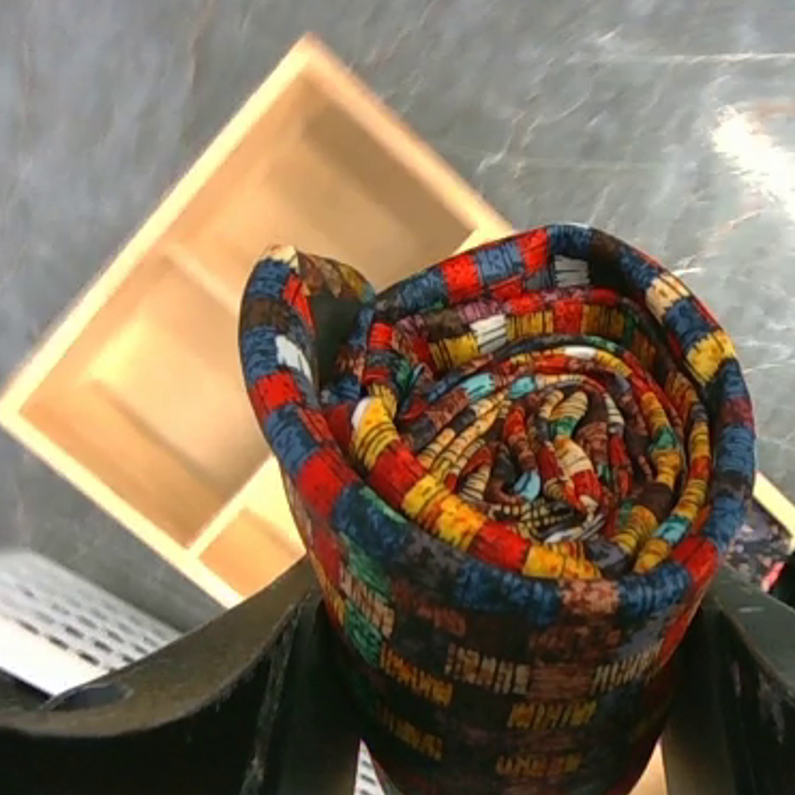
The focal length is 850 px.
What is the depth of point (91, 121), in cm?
30.6
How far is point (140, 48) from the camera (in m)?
0.301
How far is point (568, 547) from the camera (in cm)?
9.9
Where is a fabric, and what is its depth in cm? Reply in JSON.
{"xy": [508, 436], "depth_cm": 11.2}
